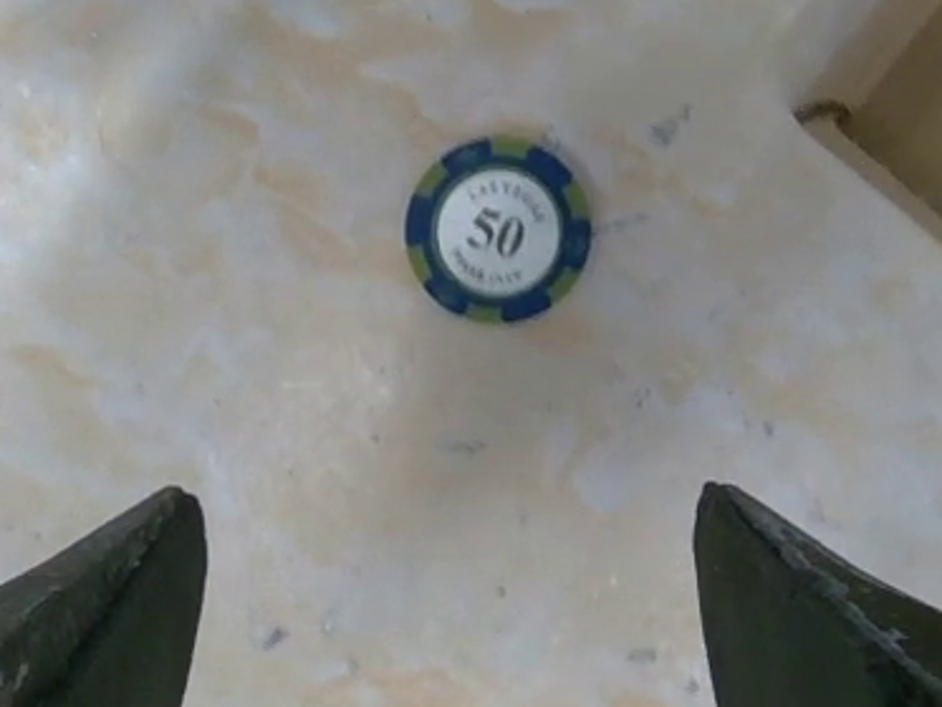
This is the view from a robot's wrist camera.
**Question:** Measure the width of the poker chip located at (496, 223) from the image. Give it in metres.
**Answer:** ~0.040 metres

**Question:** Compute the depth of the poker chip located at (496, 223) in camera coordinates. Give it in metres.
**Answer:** ~0.234 metres

